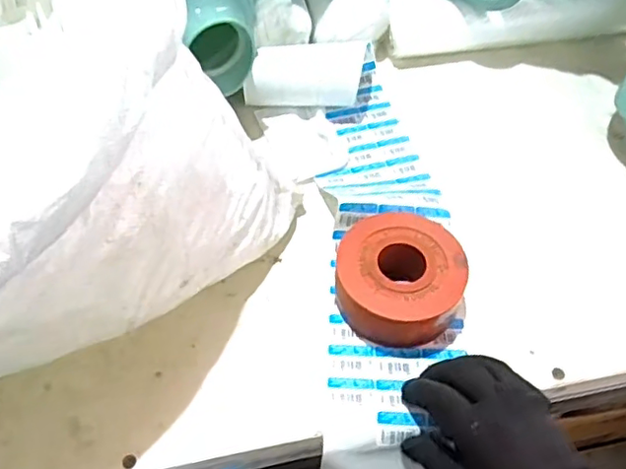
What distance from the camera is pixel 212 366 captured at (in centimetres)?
45.6

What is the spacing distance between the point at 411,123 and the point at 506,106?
107mm

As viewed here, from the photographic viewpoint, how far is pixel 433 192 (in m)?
0.56

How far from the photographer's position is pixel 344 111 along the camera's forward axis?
61.9 cm

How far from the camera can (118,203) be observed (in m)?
0.35

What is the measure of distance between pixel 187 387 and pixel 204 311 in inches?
2.53

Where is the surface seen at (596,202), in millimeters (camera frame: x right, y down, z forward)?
(258, -29, 553)

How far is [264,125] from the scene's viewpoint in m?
0.61

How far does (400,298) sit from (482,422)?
10.6cm

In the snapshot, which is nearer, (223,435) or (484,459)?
(484,459)

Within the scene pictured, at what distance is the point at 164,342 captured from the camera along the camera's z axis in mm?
467

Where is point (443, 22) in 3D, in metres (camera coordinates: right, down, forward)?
(0.141, -0.231, 0.655)

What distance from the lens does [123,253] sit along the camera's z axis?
1.180 ft

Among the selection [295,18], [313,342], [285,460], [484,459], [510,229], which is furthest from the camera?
[295,18]

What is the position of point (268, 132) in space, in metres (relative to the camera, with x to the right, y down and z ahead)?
(-0.045, -0.103, 0.601)

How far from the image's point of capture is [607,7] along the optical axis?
25.99 inches

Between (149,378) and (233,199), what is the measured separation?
150 mm

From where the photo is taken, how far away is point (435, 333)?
0.46m

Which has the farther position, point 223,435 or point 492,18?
point 492,18

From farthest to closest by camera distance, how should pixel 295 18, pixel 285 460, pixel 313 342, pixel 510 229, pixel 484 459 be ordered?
pixel 295 18 → pixel 510 229 → pixel 313 342 → pixel 285 460 → pixel 484 459

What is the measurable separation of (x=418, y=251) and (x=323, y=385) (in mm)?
125

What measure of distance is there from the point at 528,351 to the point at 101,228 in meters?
0.33

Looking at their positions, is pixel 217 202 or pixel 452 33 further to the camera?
pixel 452 33
